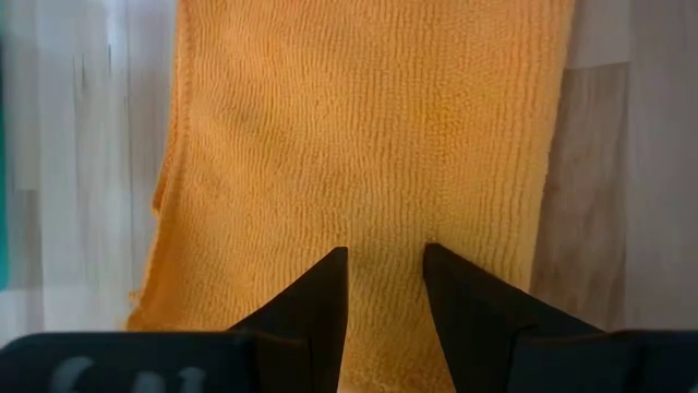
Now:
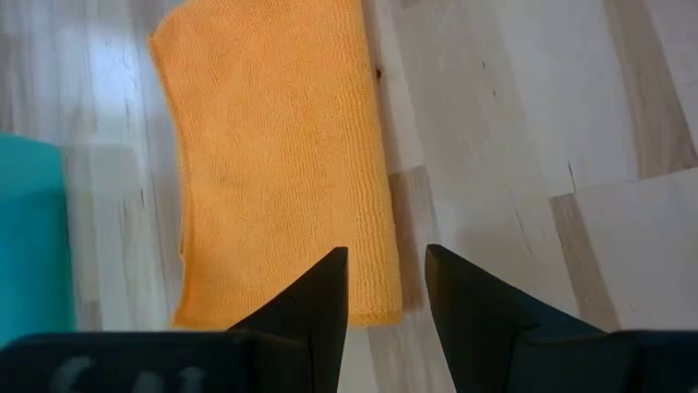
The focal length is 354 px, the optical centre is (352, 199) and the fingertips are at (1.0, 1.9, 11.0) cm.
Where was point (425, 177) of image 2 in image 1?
[624, 82]
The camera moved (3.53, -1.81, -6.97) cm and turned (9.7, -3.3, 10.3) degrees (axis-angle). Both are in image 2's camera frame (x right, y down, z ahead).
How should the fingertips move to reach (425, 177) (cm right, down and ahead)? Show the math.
In image 1: (624, 82)
Lens distortion: small
Corrected for the turn = (624, 82) rotated by (-9.7, 3.3, -10.3) degrees = (622, 94)
Shift in x = 622 - 425 = 197 px
Pixels from centre = 622 - 352 = 270 px
Depth = (focal length × move right - pixels from centre × move ahead) / shift = (354 × 3.53 - 270 × (-6.97)) / 197 = (1249.62 - (-1881.9)) / 197 = 3131.52 / 197 = 15.9 cm
Right of the camera = (x - centre x) × depth / focal length = (425 - 352) × 15.9 / 354 = 3.3 cm
Down from the camera = (y - centre y) × depth / focal length = (177 - 199) × 15.9 / 354 = -1.0 cm
From the fingertips = (right, down, depth) - fingertips = (3.3, -1.0, 15.9) - (1.0, 1.9, 11.0) = (2.3, -2.9, 4.9) cm
Would closing now pinch that exact spot? no
